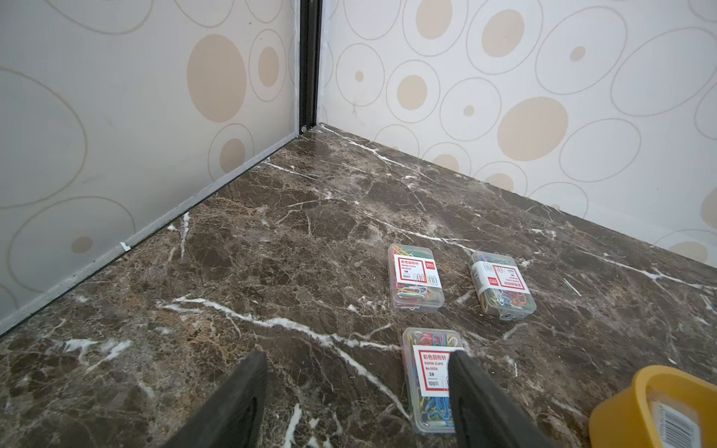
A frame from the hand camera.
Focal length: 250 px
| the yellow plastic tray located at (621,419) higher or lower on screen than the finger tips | Lower. |
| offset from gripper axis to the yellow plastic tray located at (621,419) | Right 19 centimeters and down 11 centimeters. |
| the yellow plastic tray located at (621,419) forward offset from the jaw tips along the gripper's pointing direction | 4 centimeters. |
